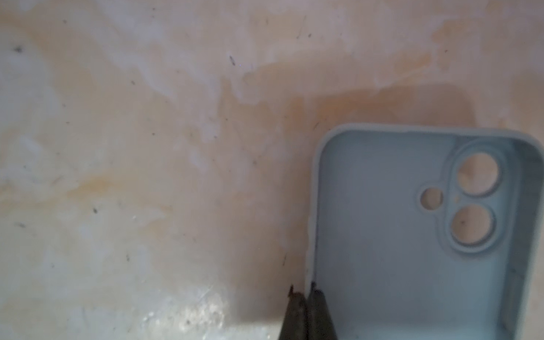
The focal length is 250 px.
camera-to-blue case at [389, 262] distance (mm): 96
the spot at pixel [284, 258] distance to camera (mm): 101
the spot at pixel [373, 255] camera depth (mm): 96
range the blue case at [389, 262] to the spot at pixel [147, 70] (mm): 115
